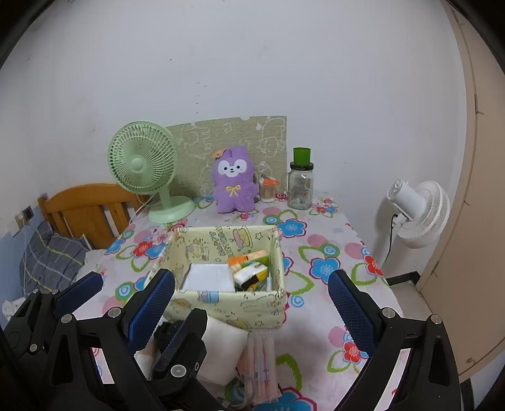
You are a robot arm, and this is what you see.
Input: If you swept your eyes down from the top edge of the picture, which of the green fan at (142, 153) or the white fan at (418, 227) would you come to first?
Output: The green fan
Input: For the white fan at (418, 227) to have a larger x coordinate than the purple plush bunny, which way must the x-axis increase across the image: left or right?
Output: Right
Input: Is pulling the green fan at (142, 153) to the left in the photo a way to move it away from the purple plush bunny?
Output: Yes
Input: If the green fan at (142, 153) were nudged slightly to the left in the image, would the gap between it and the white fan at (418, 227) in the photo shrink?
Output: No
